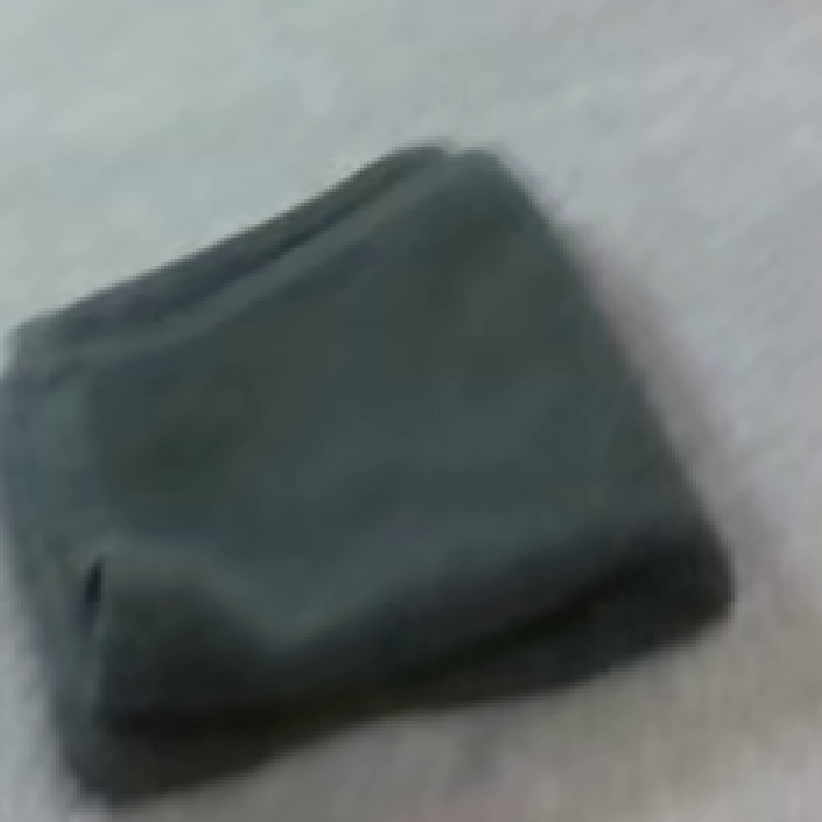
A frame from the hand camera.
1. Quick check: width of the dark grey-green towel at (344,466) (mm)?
Maybe 152mm.
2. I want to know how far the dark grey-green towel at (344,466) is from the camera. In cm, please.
Depth: 50.1cm.
